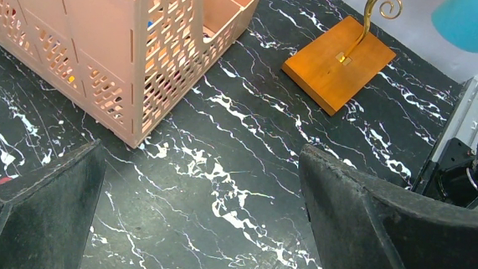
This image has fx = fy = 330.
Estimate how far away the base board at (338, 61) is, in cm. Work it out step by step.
Real size ≈ 11.7 cm
Edge pixels: (317, 38), (362, 86)
Size in the image = √((362 − 317)² + (86 − 38)²) = 66 px
Depth = focal length × real size ÷ size in the image = 330 × 11.7 ÷ 66 = 58.5 cm
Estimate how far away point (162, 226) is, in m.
0.413
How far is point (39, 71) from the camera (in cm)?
46.4
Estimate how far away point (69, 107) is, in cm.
46.7
